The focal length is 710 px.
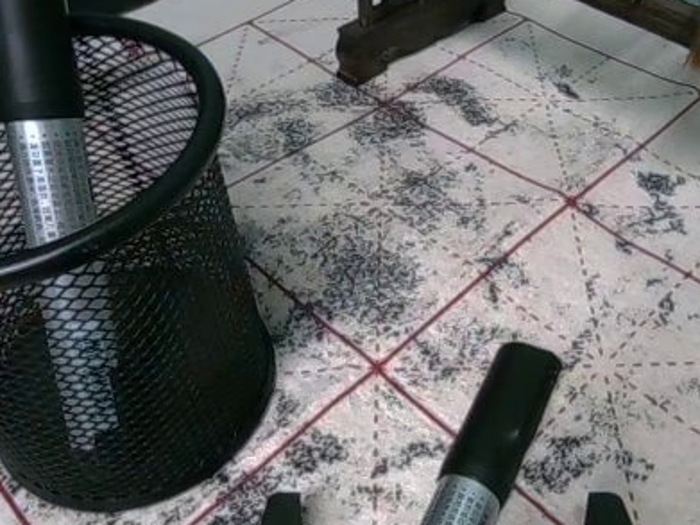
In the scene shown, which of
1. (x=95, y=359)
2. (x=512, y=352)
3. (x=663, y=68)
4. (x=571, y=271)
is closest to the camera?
(x=95, y=359)

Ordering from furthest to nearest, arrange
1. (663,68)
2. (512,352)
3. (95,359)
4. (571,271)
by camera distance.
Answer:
1. (663,68)
2. (571,271)
3. (512,352)
4. (95,359)

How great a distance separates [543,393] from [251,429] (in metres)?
0.08

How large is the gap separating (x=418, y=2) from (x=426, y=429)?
0.669 feet

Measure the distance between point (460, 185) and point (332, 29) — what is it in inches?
5.07

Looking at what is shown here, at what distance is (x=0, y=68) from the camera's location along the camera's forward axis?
16.4cm

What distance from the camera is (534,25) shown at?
1.138 ft

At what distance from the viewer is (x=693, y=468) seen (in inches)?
7.31

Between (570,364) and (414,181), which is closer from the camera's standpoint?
(570,364)

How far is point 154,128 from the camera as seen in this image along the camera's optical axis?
0.20m

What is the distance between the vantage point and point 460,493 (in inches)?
6.77

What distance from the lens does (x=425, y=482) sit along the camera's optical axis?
191 millimetres

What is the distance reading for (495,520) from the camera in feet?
0.57

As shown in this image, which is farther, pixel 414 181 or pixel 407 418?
pixel 414 181

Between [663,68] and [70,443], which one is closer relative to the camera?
[70,443]

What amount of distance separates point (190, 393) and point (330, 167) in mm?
131

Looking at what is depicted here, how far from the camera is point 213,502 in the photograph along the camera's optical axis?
0.631 ft

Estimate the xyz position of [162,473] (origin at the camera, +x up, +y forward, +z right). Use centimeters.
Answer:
(-5.5, 18.6, -4.9)

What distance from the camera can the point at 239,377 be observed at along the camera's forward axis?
19.3cm

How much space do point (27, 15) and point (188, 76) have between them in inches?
1.42

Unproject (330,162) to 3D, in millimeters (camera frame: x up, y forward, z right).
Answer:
(40, 284, -7)

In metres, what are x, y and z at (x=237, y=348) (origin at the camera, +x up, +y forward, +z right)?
(-0.023, 0.189, -0.029)

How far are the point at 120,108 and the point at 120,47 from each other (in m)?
0.02
